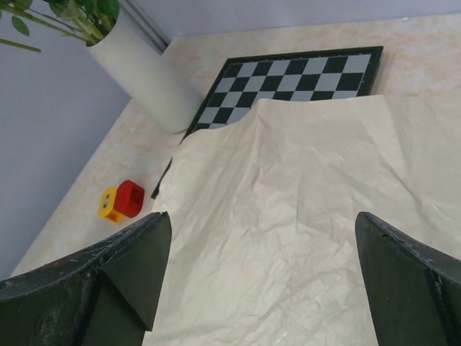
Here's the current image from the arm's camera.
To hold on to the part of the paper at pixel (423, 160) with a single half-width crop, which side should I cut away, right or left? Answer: left
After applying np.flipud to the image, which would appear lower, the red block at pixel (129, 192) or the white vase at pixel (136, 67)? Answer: the white vase
